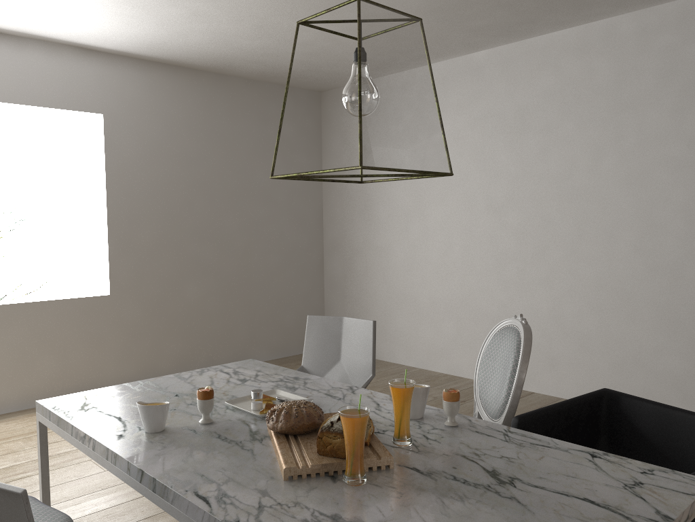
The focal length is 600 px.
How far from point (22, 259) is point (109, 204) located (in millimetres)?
723

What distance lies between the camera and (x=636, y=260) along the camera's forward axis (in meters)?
3.57

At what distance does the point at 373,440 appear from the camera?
1.52m

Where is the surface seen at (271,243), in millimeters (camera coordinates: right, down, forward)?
(-659, -149, 5198)

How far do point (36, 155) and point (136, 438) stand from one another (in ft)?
10.9

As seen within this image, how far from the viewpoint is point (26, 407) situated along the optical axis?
3899 mm

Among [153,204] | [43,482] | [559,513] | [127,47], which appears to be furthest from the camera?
[153,204]

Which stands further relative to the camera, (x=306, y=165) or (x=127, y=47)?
(x=306, y=165)

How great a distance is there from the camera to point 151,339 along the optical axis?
448 centimetres

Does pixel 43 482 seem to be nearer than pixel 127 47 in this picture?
Yes

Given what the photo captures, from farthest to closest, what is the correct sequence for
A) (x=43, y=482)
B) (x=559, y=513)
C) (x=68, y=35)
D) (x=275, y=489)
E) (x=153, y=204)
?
(x=153, y=204) > (x=68, y=35) > (x=43, y=482) > (x=275, y=489) > (x=559, y=513)

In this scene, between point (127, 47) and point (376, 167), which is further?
point (127, 47)

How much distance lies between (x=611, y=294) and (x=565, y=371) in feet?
1.99

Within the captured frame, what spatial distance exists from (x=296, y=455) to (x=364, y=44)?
3.11ft

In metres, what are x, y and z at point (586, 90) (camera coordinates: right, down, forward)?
(1.48, -1.06, 3.74)

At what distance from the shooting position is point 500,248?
4.24 m

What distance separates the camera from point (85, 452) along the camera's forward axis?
1.70m

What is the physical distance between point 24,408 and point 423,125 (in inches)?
143

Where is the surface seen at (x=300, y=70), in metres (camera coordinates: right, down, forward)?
(-0.37, -1.50, 4.73)

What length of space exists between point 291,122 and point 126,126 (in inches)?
59.3

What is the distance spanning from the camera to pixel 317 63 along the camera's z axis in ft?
14.9

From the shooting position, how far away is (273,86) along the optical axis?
5157mm

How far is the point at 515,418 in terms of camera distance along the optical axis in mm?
1854
